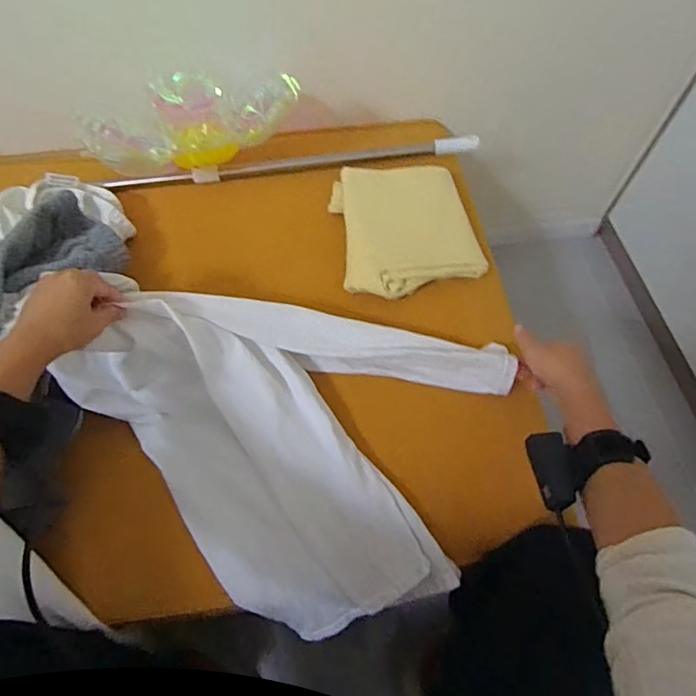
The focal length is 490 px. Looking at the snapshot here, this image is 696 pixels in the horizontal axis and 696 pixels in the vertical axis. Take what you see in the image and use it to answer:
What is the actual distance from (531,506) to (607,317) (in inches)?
31.97

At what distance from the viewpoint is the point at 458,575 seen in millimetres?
545

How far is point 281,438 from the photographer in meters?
0.563

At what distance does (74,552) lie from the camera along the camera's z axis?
51.8cm

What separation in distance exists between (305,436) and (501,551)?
0.273 meters

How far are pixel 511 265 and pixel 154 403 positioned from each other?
39.70 inches

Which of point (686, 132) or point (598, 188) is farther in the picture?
point (598, 188)

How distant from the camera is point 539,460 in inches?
19.03

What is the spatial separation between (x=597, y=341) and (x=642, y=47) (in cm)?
62.8

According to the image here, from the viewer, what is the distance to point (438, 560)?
1.758ft

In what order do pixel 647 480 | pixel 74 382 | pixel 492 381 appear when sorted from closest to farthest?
pixel 647 480, pixel 74 382, pixel 492 381

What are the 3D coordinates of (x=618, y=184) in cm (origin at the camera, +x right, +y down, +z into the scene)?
(60.3, -36.5, 109.8)

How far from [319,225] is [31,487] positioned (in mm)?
489

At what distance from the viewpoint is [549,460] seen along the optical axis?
476 millimetres

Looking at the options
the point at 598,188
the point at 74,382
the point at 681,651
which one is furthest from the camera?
the point at 598,188

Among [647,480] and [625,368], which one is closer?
[647,480]

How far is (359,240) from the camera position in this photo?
696mm

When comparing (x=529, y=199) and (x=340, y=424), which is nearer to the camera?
(x=340, y=424)

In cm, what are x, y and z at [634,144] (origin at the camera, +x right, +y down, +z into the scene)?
(59.0, -41.9, 101.5)

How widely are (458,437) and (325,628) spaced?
0.904ft

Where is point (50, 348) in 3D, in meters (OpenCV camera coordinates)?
(-0.264, 0.000, 0.437)

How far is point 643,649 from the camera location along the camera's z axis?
0.332 m

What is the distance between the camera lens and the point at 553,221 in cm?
119.8
